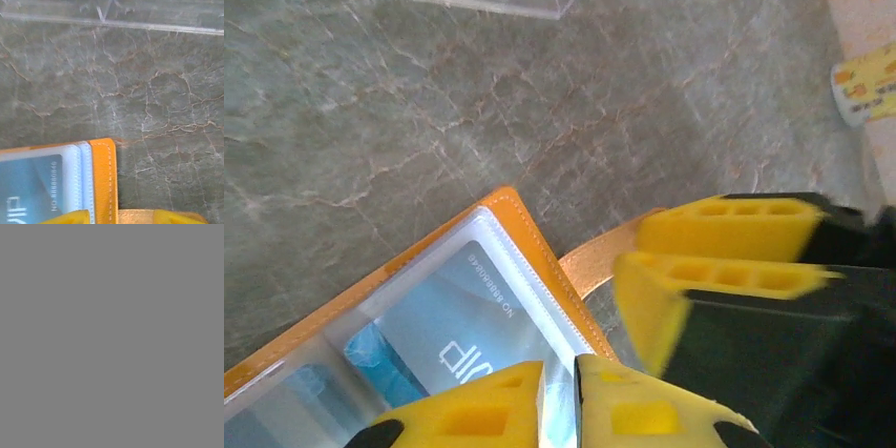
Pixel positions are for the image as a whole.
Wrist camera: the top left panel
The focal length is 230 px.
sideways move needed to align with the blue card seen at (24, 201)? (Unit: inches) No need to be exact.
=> left by 2
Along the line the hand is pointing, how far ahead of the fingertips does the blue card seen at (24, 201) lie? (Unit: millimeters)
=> 33
